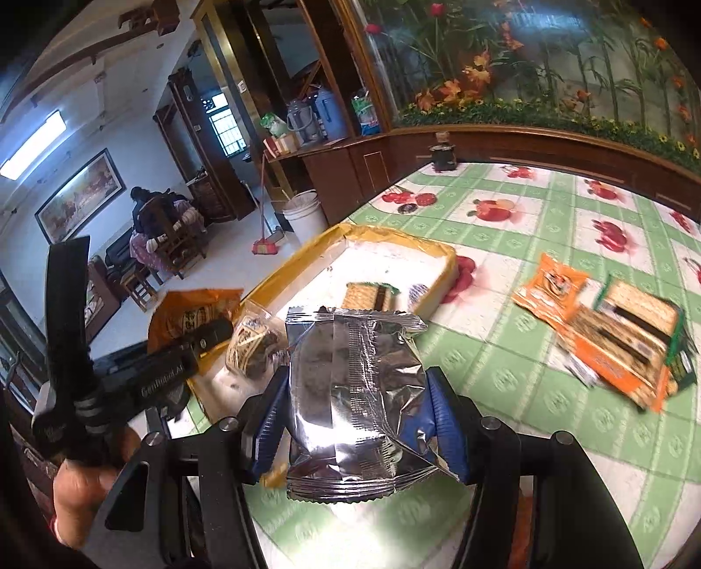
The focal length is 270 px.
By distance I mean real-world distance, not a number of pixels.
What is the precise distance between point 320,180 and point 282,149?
0.46 m

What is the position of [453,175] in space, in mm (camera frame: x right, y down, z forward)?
(212, -279, 525)

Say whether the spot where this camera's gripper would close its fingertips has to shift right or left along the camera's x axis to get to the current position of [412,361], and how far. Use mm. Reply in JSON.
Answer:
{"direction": "right", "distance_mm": 23}

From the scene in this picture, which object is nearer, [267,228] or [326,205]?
[326,205]

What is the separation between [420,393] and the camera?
4.05 inches

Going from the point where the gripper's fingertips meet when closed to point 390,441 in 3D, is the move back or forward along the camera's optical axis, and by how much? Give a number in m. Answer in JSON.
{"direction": "back", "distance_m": 0.044}

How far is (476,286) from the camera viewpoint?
278 millimetres

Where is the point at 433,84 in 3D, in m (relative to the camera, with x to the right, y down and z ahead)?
(0.370, -1.066, 0.963)

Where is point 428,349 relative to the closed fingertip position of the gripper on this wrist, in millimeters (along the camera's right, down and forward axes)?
(65, 7, 113)

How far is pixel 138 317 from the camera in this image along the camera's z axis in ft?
7.85

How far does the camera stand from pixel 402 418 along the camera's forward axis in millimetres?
93

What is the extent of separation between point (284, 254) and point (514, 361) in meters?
2.16

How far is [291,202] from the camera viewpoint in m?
2.00

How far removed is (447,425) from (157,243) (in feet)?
10.80

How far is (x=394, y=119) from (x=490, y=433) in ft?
5.17

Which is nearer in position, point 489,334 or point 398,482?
point 398,482

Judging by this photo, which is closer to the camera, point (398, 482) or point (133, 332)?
point (398, 482)

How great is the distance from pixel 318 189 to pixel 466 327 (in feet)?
5.63

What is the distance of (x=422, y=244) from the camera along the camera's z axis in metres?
0.31

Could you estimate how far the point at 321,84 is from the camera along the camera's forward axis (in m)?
1.36

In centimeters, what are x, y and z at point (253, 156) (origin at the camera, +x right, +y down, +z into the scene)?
(-92.5, -128.9, 201.4)

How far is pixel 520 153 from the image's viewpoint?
906mm

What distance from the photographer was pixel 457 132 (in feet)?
3.40

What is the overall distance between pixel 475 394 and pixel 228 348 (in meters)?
0.28

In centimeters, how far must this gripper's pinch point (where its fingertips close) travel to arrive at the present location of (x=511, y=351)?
15.9

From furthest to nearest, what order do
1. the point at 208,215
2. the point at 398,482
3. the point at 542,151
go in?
the point at 208,215 > the point at 542,151 > the point at 398,482

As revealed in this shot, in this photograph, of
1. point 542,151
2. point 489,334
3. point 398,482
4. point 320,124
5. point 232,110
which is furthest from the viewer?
point 232,110
